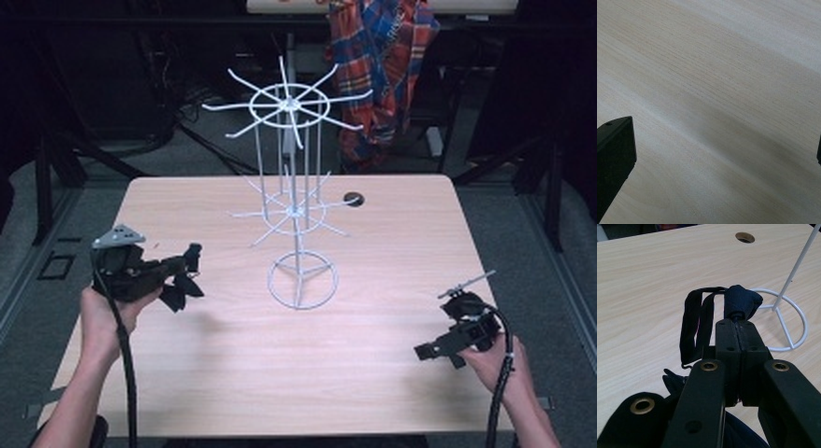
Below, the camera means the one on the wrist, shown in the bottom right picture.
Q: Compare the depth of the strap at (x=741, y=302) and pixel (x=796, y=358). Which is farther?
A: Pixel (x=796, y=358).
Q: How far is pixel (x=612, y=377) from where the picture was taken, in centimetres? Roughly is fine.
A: 26 centimetres.
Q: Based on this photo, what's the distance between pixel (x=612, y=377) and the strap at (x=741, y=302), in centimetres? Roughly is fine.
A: 20 centimetres.
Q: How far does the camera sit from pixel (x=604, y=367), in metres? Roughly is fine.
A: 0.27 metres.
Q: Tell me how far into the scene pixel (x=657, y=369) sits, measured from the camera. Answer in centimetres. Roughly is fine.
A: 27 centimetres.
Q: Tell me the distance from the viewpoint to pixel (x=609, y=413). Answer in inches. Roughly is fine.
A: 9 inches.
